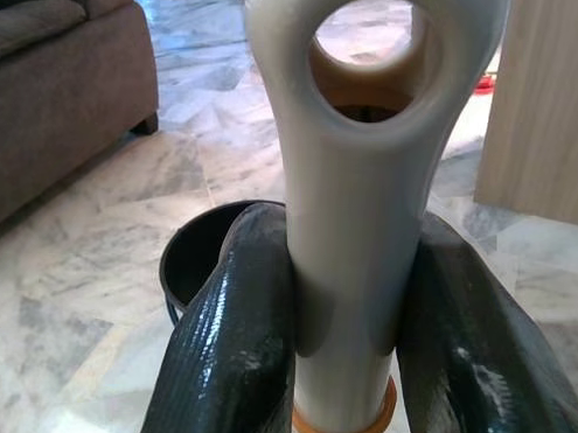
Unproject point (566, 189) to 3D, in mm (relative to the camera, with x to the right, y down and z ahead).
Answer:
(702, -68, 1154)

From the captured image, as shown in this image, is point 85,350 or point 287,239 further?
point 85,350

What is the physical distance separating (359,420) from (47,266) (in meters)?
1.35

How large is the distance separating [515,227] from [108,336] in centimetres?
103.9

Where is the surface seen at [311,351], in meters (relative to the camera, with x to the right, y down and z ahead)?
(0.004, 0.025, 0.087)

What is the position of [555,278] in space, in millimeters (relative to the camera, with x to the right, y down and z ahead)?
(618, 143, 1072)

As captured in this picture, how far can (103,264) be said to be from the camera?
49.69 inches

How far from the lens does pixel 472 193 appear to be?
1.33 m

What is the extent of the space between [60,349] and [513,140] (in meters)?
1.18

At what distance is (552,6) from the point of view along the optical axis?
0.93 meters

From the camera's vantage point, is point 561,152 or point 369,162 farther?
point 561,152

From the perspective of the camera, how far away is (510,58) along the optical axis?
1028mm

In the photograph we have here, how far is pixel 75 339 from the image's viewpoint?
1.09m

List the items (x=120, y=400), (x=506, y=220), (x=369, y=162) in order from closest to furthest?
(x=369, y=162), (x=120, y=400), (x=506, y=220)

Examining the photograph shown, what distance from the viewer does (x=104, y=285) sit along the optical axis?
3.949 ft

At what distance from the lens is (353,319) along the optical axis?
7.7 cm

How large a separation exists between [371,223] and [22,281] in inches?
54.28

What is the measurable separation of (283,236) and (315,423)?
1.88 inches

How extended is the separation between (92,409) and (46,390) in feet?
0.40

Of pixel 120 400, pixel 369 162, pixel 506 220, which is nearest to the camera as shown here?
pixel 369 162

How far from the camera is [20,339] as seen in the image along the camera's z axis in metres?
1.10

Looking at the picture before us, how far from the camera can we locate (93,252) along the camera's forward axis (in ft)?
4.27

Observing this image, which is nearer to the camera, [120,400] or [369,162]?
[369,162]
